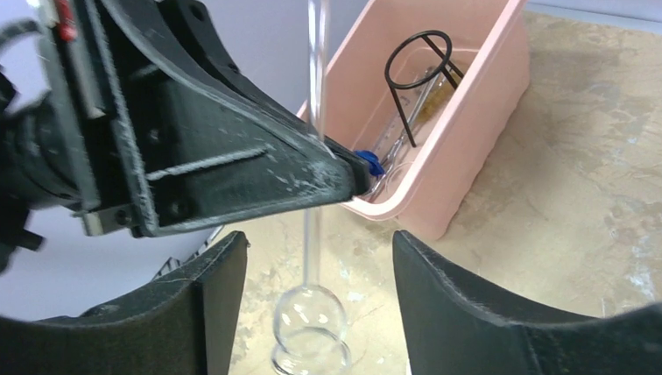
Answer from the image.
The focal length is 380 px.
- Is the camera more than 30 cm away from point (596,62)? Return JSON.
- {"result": true}
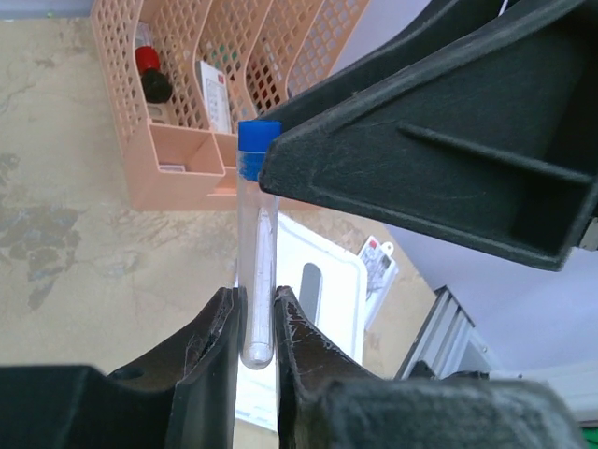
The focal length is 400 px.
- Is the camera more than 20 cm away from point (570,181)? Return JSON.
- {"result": false}
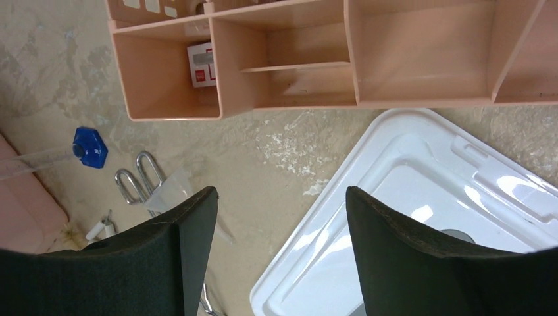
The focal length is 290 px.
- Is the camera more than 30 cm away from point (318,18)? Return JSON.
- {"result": false}
